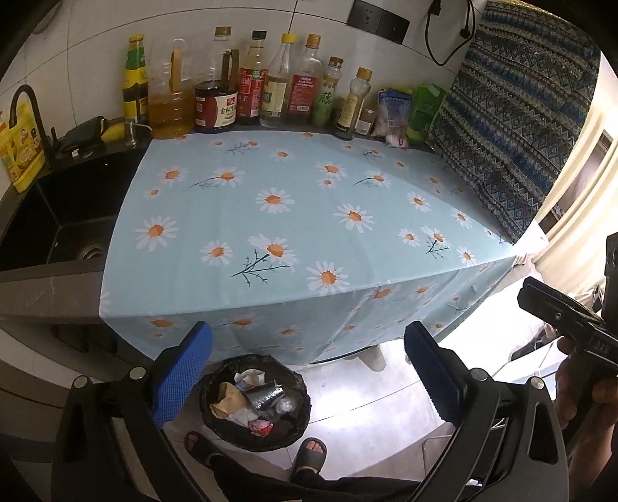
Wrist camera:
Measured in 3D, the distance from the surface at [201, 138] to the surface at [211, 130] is 3 cm.
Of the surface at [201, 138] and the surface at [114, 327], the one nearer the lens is the surface at [114, 327].
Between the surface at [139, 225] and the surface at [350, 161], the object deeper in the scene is the surface at [350, 161].
